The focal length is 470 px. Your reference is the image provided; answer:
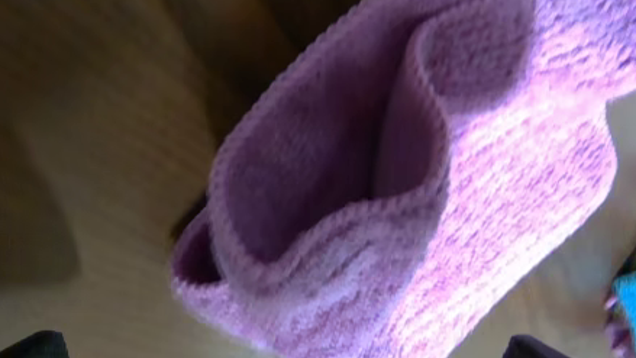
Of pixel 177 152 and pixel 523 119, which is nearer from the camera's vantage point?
pixel 177 152

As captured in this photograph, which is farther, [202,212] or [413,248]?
[202,212]

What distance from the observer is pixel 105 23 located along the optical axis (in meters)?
0.089

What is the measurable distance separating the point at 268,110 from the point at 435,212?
39mm

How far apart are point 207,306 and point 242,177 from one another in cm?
3.6

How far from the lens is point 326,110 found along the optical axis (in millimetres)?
103

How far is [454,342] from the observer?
7.57 inches

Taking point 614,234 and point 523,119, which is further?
point 614,234

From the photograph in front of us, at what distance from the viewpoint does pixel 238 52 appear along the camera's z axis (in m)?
0.110

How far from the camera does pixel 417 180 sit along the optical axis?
0.095m

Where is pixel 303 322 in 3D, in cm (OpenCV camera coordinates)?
(-0.3, 3.2, 10.4)

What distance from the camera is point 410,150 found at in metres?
0.101

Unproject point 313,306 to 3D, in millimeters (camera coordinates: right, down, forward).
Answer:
(-1, 27, 98)

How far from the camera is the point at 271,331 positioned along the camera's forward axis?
103mm

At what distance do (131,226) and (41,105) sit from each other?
0.119 feet

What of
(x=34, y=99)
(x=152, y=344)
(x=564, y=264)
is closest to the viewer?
(x=34, y=99)

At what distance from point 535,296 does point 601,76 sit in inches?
10.63

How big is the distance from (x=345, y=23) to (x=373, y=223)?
1.59 inches

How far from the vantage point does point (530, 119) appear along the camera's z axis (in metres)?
0.155

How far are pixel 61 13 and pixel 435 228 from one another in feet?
0.271

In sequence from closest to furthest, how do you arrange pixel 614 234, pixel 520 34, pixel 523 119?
pixel 520 34, pixel 523 119, pixel 614 234

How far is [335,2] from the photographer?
0.405 ft

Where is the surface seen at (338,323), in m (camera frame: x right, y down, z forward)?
(0.004, 0.033, 0.108)
